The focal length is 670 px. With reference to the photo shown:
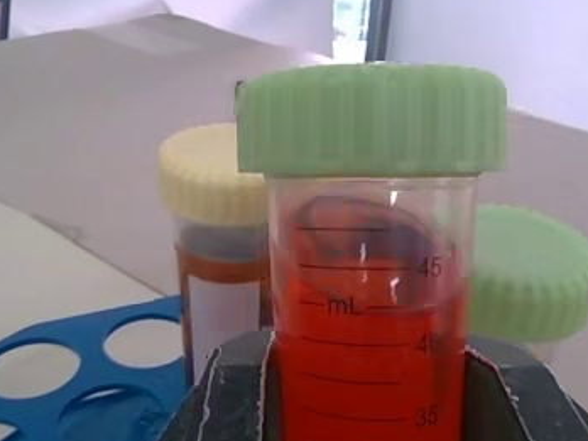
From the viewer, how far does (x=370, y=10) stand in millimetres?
923

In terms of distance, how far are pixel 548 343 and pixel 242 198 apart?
73 mm

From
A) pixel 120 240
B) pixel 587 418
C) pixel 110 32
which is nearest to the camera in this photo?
pixel 587 418

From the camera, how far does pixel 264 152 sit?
80 mm

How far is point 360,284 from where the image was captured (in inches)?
3.06

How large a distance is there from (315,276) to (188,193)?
0.259 feet

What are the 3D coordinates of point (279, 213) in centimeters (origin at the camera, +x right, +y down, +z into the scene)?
(-0.2, -0.1, 8.3)

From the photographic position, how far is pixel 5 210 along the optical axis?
388mm

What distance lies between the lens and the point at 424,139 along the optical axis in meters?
0.074

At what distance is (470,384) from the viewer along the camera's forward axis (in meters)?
0.085

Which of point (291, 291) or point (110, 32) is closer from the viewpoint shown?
point (291, 291)

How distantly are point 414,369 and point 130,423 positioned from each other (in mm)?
128

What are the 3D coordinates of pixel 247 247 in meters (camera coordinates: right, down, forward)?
(-0.011, 0.007, 0.161)

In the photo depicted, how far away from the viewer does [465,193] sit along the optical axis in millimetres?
80

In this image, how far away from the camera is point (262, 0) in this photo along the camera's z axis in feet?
3.189

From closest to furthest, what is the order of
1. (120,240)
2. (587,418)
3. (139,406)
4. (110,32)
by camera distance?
(587,418) → (139,406) → (120,240) → (110,32)

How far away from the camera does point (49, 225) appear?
0.374 meters

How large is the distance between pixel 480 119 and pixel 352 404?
1.45 inches

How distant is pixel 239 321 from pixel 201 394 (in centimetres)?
9.3

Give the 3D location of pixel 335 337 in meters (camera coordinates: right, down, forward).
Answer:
(0.005, 0.014, 0.079)

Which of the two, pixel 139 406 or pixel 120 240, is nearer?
pixel 139 406

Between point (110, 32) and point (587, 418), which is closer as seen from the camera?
point (587, 418)

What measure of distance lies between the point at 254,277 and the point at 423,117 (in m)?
0.098
